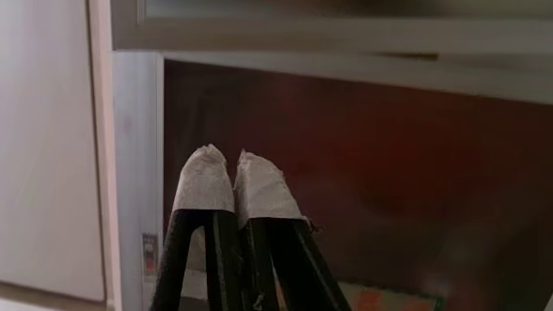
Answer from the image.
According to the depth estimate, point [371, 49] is 75 cm from the camera.
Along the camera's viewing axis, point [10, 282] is 133 cm out.
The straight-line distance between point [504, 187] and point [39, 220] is 88 cm.
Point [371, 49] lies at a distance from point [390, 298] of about 39 cm.
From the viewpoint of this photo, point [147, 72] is 79 cm away.
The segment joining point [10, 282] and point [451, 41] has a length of 108 cm.
